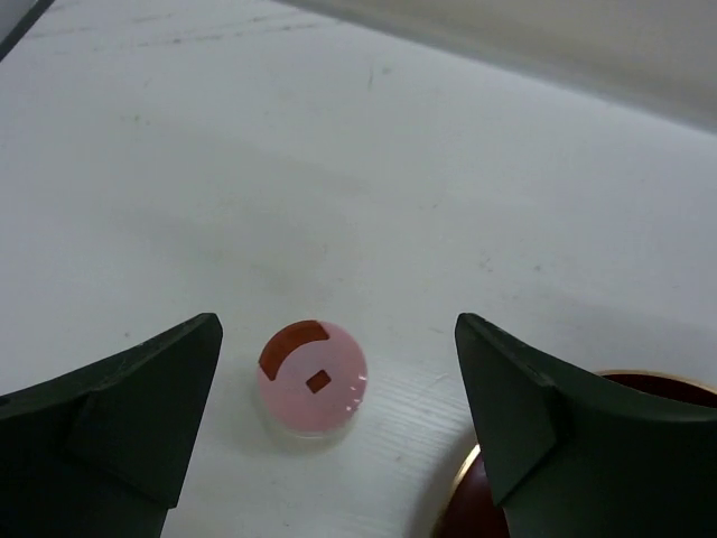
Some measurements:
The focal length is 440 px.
Depth to the spot at pixel (328, 474), please. Around 10.4in.
State how much farther from the camera the spot at pixel (224, 64) is than the spot at pixel (273, 504). Around 4.9in.
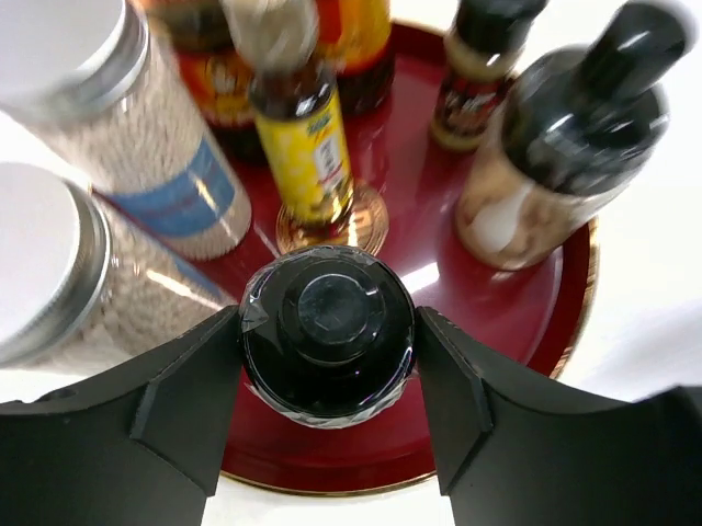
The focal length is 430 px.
Depth to the spot at pixel (68, 312), please. Around 4.4in.
